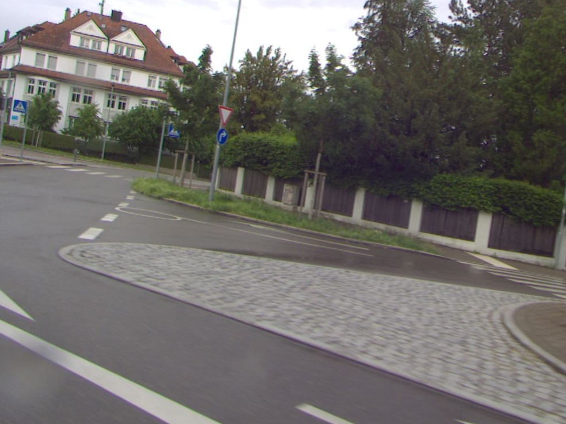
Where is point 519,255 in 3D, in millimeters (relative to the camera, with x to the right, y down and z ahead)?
(9076, 1638, 20757)

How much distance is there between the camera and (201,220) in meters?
17.6

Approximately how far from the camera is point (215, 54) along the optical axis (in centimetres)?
2639

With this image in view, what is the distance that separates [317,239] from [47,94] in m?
51.0

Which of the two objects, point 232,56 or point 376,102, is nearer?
point 232,56

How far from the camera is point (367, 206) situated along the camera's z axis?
24519mm

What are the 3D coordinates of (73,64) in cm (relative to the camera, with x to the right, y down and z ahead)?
(-2433, -1685, 6972)

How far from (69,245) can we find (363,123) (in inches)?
462

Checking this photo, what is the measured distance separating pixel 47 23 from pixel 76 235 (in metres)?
69.8

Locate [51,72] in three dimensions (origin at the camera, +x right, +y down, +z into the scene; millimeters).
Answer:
(-26617, -15672, 69062)

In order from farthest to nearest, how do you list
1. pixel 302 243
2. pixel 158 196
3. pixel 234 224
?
pixel 158 196
pixel 234 224
pixel 302 243

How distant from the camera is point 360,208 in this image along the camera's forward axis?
80.9ft

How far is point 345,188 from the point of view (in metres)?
24.9

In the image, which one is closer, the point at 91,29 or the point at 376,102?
the point at 376,102

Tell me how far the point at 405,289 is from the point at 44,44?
6914cm

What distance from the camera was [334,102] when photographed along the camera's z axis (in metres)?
19.4

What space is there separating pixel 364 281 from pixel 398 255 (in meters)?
6.64

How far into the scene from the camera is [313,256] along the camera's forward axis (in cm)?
1343

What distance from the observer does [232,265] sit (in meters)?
10.1

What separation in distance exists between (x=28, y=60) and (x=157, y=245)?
65.4 metres

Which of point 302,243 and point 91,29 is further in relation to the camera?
point 91,29

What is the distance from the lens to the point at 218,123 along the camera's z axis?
83.3 ft

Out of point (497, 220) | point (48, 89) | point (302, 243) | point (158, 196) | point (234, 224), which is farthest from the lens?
point (48, 89)
